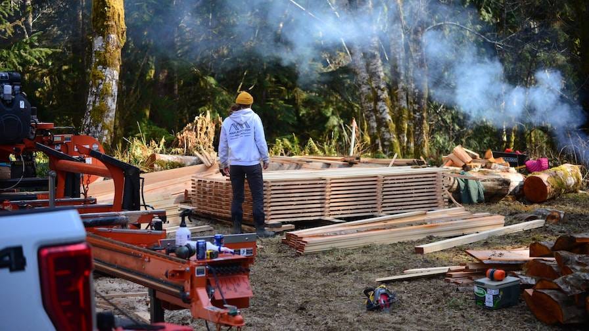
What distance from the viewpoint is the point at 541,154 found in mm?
19016

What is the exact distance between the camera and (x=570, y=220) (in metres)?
11.2

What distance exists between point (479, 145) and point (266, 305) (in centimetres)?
2102

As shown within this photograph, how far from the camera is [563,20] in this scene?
77.9ft

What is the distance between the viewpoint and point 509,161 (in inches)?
669

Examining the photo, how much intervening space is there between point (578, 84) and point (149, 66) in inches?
575

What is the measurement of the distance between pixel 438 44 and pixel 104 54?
15784mm

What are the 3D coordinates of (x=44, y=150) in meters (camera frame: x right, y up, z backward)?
(-2.92, 0.17, -7.75)

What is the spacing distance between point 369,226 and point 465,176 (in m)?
4.59

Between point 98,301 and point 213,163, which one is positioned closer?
point 98,301

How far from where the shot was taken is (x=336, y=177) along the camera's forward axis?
1084 cm

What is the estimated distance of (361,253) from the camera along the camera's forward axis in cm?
881

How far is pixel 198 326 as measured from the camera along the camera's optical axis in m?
5.79

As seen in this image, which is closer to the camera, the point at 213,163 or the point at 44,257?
the point at 44,257

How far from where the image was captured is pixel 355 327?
5.81 meters

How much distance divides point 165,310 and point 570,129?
57.8ft

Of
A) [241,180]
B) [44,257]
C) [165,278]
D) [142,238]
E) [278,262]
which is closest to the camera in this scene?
[44,257]

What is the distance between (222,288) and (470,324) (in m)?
2.53

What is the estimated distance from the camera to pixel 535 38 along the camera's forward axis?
78.1ft

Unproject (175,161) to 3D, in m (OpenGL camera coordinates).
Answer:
(-2.53, 0.09, -14.05)

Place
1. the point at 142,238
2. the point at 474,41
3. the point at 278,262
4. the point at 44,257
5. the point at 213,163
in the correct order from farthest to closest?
1. the point at 474,41
2. the point at 213,163
3. the point at 278,262
4. the point at 142,238
5. the point at 44,257

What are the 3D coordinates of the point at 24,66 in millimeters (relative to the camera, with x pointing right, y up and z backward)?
(-7983, 2927, -19625)

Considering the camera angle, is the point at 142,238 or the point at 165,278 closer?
the point at 165,278
